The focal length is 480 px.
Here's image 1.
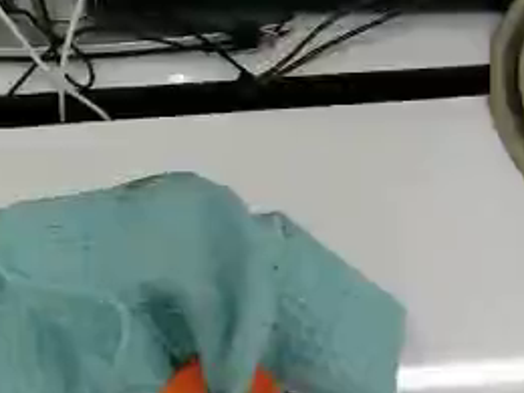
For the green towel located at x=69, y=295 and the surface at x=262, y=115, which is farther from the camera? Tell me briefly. My answer is the surface at x=262, y=115.
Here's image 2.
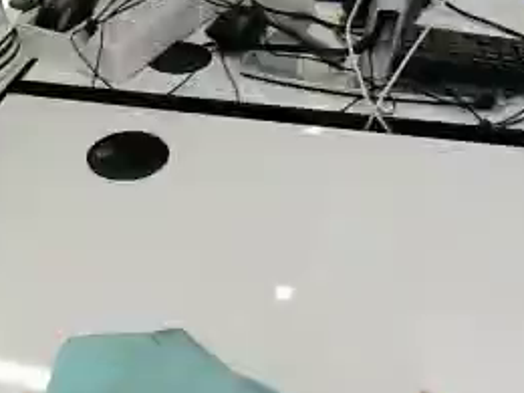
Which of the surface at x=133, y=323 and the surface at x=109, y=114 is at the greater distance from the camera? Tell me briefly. the surface at x=109, y=114
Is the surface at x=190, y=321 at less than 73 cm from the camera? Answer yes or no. Yes
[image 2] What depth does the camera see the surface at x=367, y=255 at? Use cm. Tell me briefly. The surface at x=367, y=255 sits about 43.8 cm away.
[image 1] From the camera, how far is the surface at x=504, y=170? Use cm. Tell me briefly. Around 32.1 cm.
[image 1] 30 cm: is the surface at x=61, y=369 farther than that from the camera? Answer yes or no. No
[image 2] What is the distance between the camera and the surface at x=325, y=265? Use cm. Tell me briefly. Roughly 42.4 cm.
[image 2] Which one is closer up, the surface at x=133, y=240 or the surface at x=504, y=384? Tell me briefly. The surface at x=504, y=384, I think.
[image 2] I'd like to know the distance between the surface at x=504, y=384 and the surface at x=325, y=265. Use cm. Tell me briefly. It comes to 16.4 cm.
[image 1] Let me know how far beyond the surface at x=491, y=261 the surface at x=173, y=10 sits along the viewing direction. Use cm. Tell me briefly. The gap is 11.3 cm.
